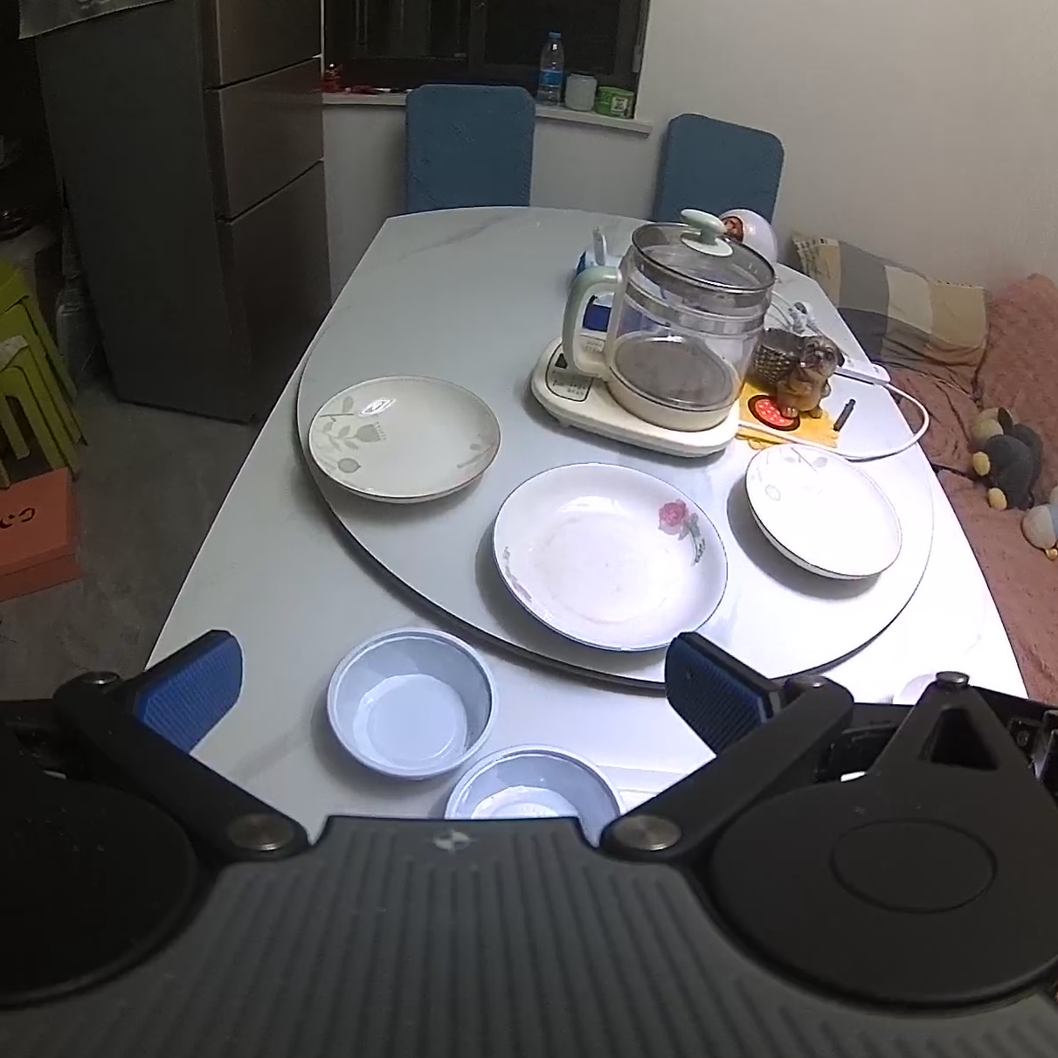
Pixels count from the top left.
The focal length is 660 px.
Operator: Which of the smaller white plate at (410, 439) and the orange box is at the greater distance from the camera?
Robot: the orange box
Operator: For a two-finger grasp, how wide is the smaller white plate at (410, 439)? A rough figure will do. Don't use digits.
Robot: one hundred ninety millimetres
Operator: what is distance between the orange box at (21, 530) and the smaller white plate at (410, 439)
A rough figure will do. Don't use digits.
Robot: one thousand two hundred ninety-five millimetres
